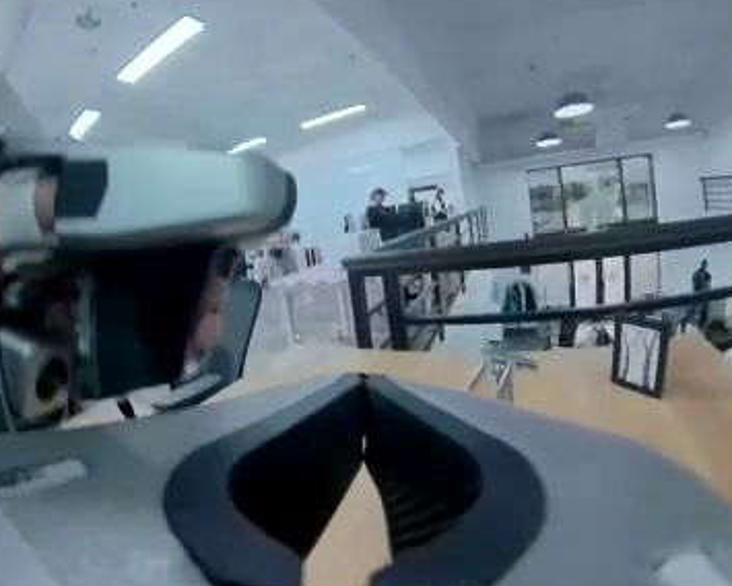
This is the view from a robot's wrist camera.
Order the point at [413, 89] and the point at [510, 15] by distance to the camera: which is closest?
The point at [413, 89].
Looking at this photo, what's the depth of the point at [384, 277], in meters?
1.09 metres.
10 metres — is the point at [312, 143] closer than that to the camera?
Yes.
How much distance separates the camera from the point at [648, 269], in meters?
6.54 metres.
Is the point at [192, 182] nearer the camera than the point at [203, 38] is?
Yes.
